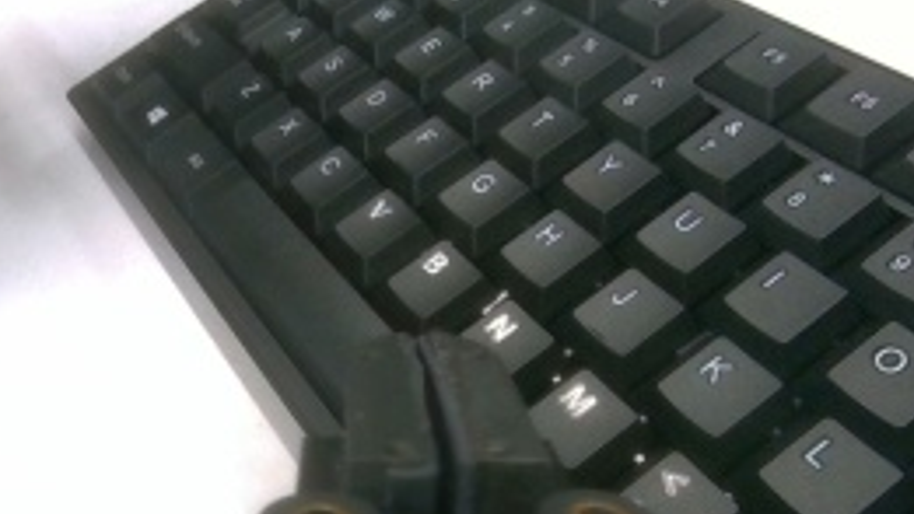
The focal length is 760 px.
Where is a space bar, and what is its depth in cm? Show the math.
Location: (316, 316)
Opposite edges: (258, 313), (324, 256)
Apparent span = √((324 − 258)² + (313 − 256)²) = 87 px
Physical span ≈ 1.7 cm
Distance = focal length × physical span ÷ apparent span = 760 × 1.7 ÷ 87 = 14.9 cm
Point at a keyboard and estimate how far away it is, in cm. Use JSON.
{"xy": [471, 134], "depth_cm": 16.1}
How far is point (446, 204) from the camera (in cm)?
14.8
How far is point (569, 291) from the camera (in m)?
0.133
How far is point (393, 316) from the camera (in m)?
0.144
